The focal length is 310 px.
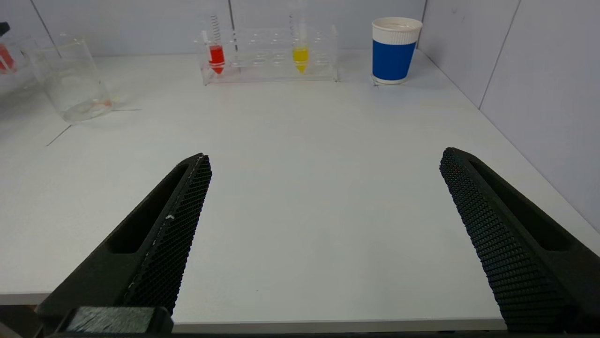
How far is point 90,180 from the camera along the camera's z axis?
337 millimetres

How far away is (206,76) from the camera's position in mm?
536

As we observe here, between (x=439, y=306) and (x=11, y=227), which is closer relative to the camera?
(x=439, y=306)

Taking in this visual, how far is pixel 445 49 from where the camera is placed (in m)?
0.54

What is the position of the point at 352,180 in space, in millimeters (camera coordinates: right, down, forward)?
(53, 8, 327)

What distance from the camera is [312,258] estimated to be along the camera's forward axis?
0.826 feet

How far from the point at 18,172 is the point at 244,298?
329 mm

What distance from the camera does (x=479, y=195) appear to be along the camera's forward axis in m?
0.10

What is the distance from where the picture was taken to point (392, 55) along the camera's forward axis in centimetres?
48.0

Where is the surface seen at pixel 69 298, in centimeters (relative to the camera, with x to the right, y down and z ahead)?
(-4.9, 2.7, 6.4)

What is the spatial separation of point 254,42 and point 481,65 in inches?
17.49

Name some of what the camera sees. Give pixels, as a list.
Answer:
- beaker [70, 80]

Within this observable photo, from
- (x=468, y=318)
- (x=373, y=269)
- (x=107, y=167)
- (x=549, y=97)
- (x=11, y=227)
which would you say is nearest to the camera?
(x=468, y=318)

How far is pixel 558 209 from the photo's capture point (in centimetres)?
28.8

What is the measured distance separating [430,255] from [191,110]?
38.5 centimetres

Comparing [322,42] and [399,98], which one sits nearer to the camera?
[399,98]

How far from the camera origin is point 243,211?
11.68 inches

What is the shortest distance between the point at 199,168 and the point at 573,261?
11.3cm
